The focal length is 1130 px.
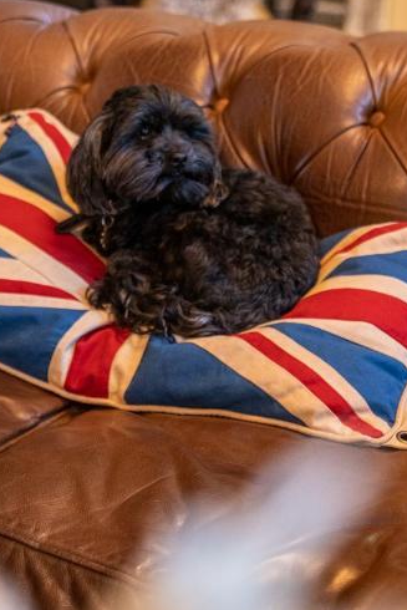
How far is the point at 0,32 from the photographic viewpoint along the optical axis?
6.86ft

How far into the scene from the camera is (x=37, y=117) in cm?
194

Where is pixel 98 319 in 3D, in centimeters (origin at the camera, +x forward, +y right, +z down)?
(171, -16, 2)

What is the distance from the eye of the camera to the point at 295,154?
1857 millimetres

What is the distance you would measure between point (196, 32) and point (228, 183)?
362 mm

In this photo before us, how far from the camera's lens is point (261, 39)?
196cm

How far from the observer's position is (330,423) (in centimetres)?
150

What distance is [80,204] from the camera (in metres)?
1.77

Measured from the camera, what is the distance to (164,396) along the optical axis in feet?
5.18

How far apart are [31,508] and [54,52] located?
3.19ft

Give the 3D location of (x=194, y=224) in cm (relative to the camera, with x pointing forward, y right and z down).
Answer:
(177, -1, -13)

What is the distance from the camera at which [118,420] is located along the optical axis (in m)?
1.57

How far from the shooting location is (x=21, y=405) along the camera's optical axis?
1.62 metres

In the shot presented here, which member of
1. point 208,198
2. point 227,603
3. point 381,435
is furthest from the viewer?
point 208,198

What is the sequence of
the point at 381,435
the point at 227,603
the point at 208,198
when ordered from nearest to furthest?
the point at 227,603
the point at 381,435
the point at 208,198

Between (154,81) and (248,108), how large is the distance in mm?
172

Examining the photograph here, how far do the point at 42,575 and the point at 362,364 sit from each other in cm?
51

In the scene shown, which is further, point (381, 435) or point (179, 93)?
point (179, 93)

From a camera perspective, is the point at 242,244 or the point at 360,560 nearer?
the point at 360,560

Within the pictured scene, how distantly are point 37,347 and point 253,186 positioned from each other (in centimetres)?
42

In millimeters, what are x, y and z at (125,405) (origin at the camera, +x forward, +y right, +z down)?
(1606, -111, 142)

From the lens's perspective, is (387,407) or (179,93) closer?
(387,407)

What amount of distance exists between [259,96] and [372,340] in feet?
1.73
